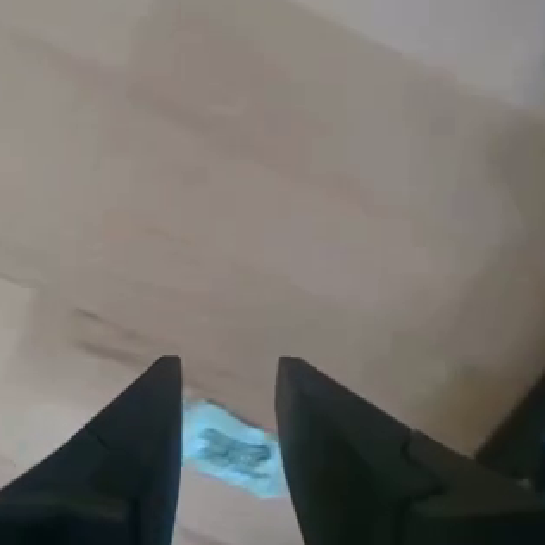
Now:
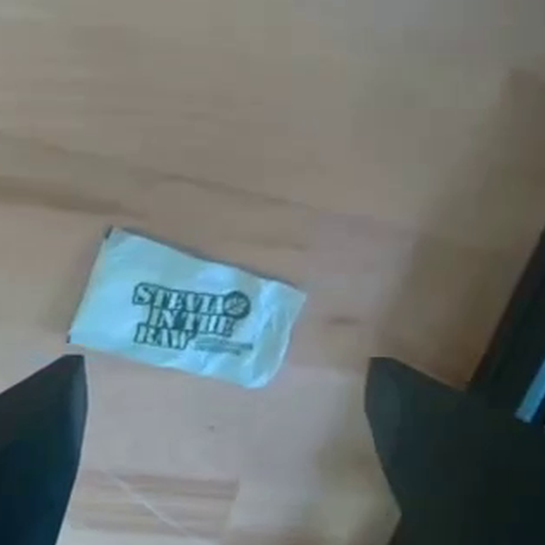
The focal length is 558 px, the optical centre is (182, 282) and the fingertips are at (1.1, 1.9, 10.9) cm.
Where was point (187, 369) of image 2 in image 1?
[225, 478]
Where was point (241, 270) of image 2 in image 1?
[268, 435]
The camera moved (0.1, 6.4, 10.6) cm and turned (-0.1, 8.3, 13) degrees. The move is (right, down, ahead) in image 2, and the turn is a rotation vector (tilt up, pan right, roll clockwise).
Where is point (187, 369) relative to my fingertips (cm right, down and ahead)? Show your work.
In image 1: (225, 478)
Lens distortion: small
With the camera's turn undone = (225, 478) rotated by (0.1, -8.3, -13) degrees = (187, 470)
Parallax in y = 470 - 369 = 101 px
Pixels from centre = 470 - 282 = 188 px
Depth = (focal length * move down - pixels from centre * move ahead) / parallax = (558 * 6.4 - 188 * 10.6) / 101 = (3571.2 - 1992.8) / 101 = 1578.4 / 101 = 15.6 cm
Right of the camera = (x - centre x) * depth / focal length = (187 - 182) * 15.6 / 558 = 0.1 cm
Down from the camera = (y - centre y) * depth / focal length = (369 - 282) * 15.6 / 558 = 2.4 cm
From the fingertips = (right, down, depth) - fingertips = (0.1, 2.4, 15.6) - (1.1, 1.9, 10.9) = (-1.0, 0.5, 4.7) cm
Between the fingers? no
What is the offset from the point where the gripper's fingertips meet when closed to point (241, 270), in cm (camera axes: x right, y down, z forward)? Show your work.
In image 1: (268, 435)
Lens distortion: small
With the camera's turn undone = (268, 435) rotated by (0.1, -8.3, -13) degrees = (219, 418)
Parallax in y = 418 - 270 = 148 px
Pixels from centre = 418 - 282 = 136 px
Depth = (focal length * move down - pixels from centre * move ahead) / parallax = (558 * 6.4 - 136 * 10.6) / 148 = (3571.2 - 1441.6) / 148 = 2129.6 / 148 = 14.4 cm
Right of the camera = (x - centre x) * depth / focal length = (241 - 182) * 14.4 / 558 = 1.5 cm
Down from the camera = (y - centre y) * depth / focal length = (270 - 282) * 14.4 / 558 = -0.3 cm
From the fingertips = (right, down, depth) - fingertips = (1.5, -0.3, 14.4) - (1.1, 1.9, 10.9) = (0.4, -2.2, 3.5) cm
Between the fingers? no
